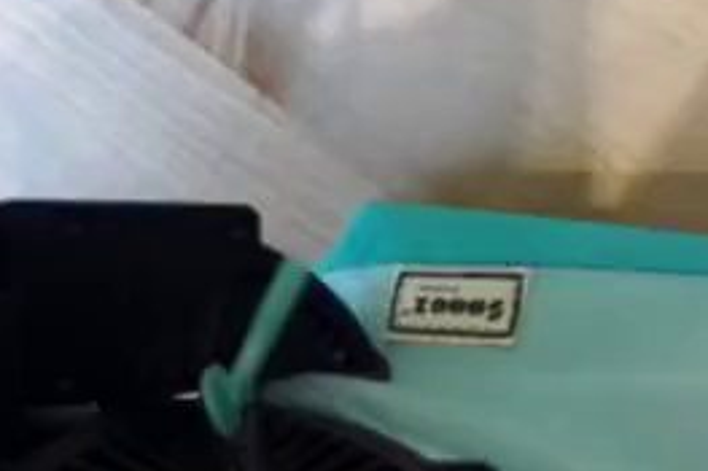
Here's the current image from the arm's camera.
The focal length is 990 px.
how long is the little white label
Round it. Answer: In the real world, the longest dimension of the little white label is about 3 centimetres.
